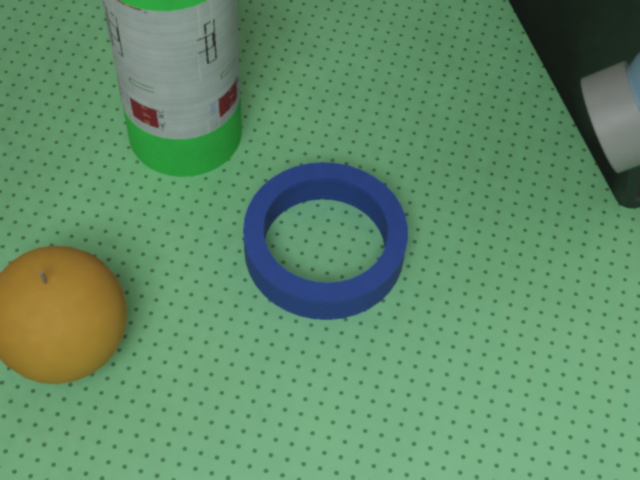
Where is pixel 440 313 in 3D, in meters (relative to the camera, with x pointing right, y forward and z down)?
(0.073, 0.642, 0.045)

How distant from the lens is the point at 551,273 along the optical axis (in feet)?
2.167

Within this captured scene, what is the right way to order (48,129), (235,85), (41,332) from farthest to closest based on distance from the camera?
(48,129) > (235,85) > (41,332)

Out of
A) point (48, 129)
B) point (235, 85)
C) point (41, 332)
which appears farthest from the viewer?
point (48, 129)

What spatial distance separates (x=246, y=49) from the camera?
2.467 feet

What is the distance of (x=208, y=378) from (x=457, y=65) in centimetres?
29.5

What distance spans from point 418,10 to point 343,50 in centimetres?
6.9

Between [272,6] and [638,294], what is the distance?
33.2cm

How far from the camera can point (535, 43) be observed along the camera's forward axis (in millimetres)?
755

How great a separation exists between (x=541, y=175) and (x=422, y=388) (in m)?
0.178

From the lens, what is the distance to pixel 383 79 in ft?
2.432

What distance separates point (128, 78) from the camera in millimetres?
624

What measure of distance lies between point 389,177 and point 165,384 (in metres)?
0.202

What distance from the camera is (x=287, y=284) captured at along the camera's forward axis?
622 mm

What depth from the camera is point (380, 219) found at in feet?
2.175

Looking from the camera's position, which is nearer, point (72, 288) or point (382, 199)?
point (72, 288)

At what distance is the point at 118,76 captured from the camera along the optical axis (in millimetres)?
638

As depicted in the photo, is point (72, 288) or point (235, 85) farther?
point (235, 85)

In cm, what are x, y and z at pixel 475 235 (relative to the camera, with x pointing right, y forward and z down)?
(9.9, 67.4, -0.3)

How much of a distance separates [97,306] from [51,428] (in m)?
0.081

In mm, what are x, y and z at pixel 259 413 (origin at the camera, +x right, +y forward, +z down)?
(-34, 603, 99)

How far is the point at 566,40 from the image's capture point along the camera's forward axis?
2.214ft
